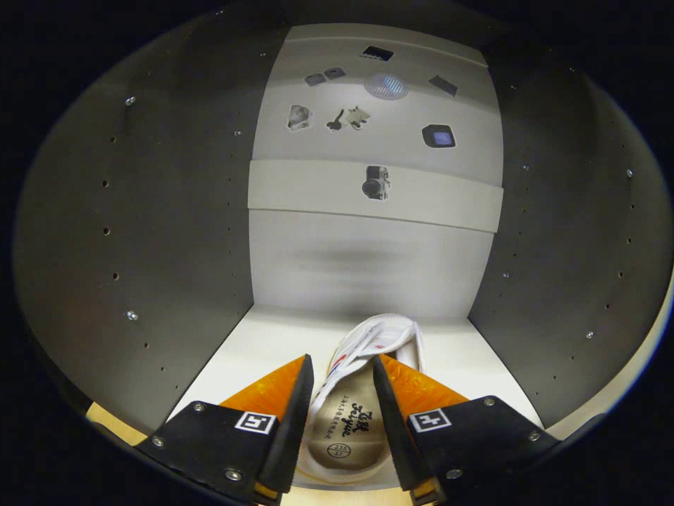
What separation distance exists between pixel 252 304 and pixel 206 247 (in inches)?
5.98

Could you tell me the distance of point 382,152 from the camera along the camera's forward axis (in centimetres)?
24.9

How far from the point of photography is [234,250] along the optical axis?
250 mm

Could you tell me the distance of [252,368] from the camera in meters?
0.192

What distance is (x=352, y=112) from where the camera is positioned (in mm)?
238

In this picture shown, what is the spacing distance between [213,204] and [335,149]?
15.7 cm

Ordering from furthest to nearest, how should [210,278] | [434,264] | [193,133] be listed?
[434,264], [210,278], [193,133]

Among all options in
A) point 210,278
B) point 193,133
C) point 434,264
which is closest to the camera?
point 193,133

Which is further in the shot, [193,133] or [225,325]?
[225,325]

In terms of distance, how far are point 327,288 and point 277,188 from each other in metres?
0.160

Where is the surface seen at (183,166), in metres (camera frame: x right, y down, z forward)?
(-0.122, -0.079, 0.140)

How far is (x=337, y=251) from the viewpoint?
285mm

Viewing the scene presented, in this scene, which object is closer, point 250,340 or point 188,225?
point 188,225

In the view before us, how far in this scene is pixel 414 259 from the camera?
0.927 ft

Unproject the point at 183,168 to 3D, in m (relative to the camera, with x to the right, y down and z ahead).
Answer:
(-0.122, -0.078, 0.141)

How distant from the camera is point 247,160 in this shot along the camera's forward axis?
247 mm

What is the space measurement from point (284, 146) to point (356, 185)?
0.348 feet

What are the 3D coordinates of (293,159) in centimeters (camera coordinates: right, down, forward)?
(-5.4, -13.1, 25.6)

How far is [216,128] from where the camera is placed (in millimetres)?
166

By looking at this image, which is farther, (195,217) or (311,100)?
(311,100)

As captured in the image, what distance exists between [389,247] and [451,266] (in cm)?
9.2

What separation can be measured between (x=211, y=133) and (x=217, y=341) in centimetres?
24.3

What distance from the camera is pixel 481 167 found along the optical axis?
24.0cm
